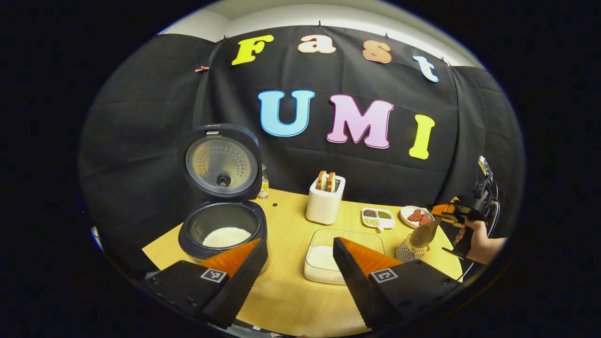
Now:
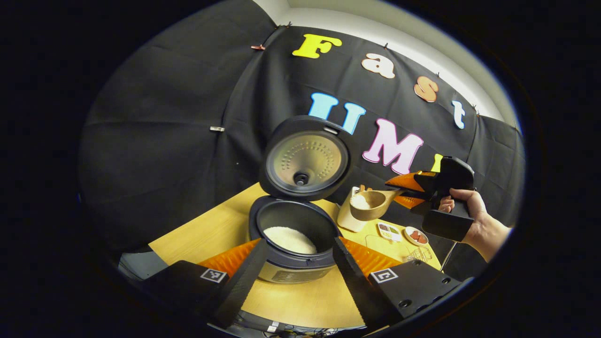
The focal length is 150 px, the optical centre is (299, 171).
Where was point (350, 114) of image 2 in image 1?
[300, 101]
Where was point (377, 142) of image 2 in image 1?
[338, 120]
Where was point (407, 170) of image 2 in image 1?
[384, 141]
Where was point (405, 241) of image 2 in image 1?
[401, 226]
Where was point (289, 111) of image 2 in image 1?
[244, 117]
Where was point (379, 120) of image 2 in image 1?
[333, 97]
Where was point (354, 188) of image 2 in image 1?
[319, 177]
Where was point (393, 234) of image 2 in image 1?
[382, 221]
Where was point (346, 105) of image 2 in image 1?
[293, 94]
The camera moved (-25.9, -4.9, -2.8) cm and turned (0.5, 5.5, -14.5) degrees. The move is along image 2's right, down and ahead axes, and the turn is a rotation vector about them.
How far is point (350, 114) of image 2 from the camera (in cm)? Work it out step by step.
Same point in image 1: (300, 101)
Lens distortion: too large to triangulate
Depth ≈ 78.1 cm
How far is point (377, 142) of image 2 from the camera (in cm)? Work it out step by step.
Same point in image 1: (338, 120)
Lens distortion: too large to triangulate
Depth ≈ 78.9 cm
